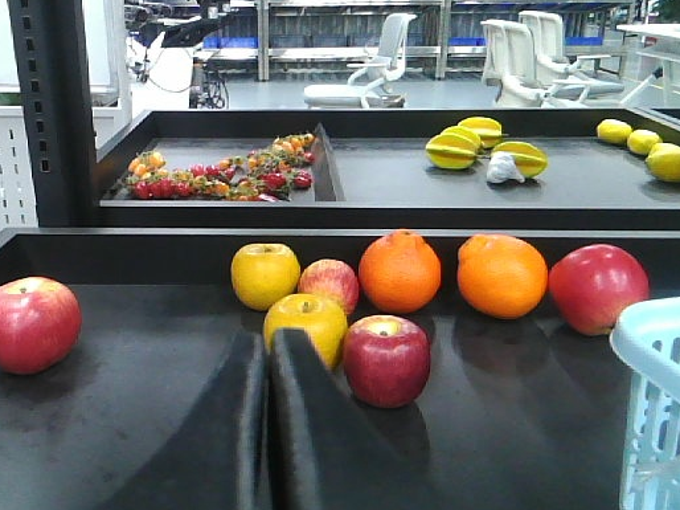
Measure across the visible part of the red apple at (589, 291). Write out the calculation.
Actual size ≈ 9.3 cm
Edge pixels: (562, 315), (631, 255)
Size in the image = sqrt((631 - 562)^2 + (315 - 255)^2) = 91 px
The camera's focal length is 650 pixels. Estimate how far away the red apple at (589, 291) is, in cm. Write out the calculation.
Distance from the camera = focal length * actual size / size in the image = 650 * 9.3 / 91 = 66.4 cm
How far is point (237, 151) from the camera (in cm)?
148.8
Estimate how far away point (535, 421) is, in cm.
57.4
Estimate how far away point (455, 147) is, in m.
1.313
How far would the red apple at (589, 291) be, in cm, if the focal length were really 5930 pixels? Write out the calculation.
Distance from the camera = focal length * actual size / size in the image = 5930 * 9.3 / 91 = 606.0 cm
